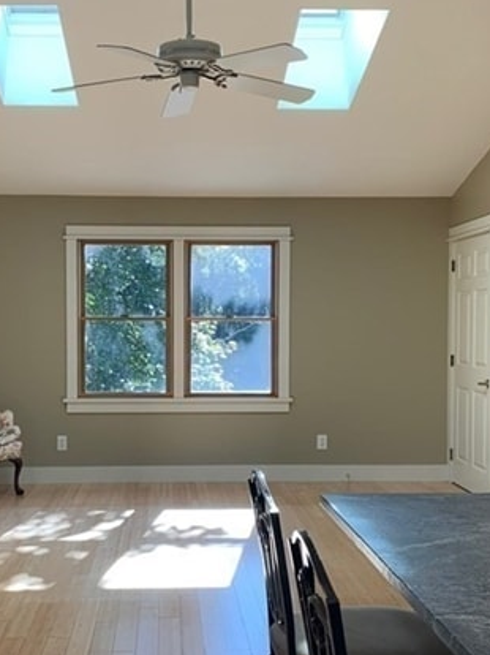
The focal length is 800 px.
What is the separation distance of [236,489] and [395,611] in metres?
4.78

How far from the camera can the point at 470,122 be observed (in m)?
6.03

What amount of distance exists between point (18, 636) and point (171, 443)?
11.4ft

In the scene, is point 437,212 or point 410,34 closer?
point 410,34

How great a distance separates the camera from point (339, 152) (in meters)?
6.42

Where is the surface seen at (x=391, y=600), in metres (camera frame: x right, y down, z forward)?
(0.76, 1.42, 4.20)

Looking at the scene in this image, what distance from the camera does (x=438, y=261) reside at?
724cm

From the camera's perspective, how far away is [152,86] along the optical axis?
545 centimetres

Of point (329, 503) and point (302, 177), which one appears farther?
point (302, 177)

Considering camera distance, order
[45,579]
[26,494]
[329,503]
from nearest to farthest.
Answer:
[329,503] < [45,579] < [26,494]

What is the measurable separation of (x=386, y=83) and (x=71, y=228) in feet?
9.62

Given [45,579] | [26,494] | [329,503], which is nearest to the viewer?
[329,503]

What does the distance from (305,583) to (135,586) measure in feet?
10.5

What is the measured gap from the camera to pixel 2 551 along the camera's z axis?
4.96m

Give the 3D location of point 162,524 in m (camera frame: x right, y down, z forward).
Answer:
(-0.59, 1.39, 5.62)

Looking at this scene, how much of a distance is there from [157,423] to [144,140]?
8.01ft

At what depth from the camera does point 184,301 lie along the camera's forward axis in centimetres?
711

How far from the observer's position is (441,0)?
479cm

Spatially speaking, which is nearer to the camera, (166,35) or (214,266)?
(166,35)

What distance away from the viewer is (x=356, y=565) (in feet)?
15.7

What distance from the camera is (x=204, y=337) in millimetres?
7174

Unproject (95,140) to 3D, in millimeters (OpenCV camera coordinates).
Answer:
(-1141, -1425, 6116)

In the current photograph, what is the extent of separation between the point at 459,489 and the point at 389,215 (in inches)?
95.6
